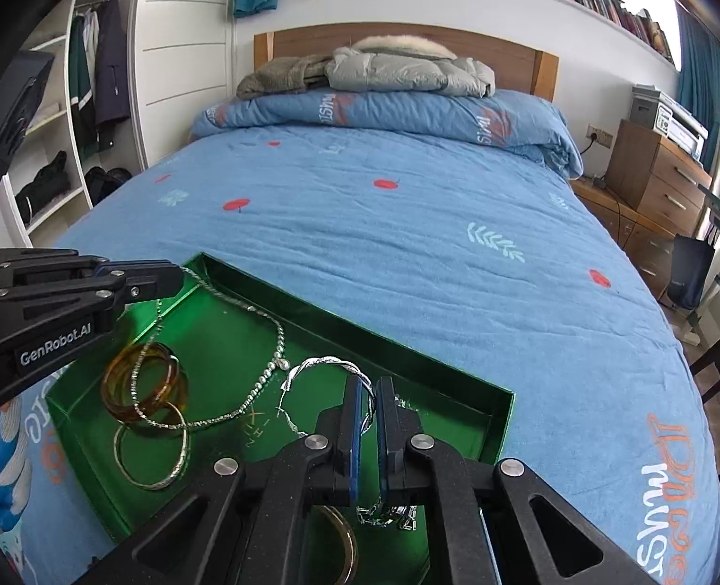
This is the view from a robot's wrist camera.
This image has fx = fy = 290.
### The spot at 138,350 is how far from the camera?
About 19.2 centimeters from the camera.

### Identify whichever of the spot at 141,410 and the spot at 472,328 lies farther from the camera.
The spot at 472,328 is deeper.

### Distance from camera to the spot at 543,400: does it exceed 44 centimeters?
no

### Camera distance of the spot at 386,404?
Roughly 9.8 centimeters.

### Does the spot at 452,312 sit beyond the 60 centimeters mark from the camera?
no

### The spot at 485,543 — depth?
Close to 3.7 centimeters.

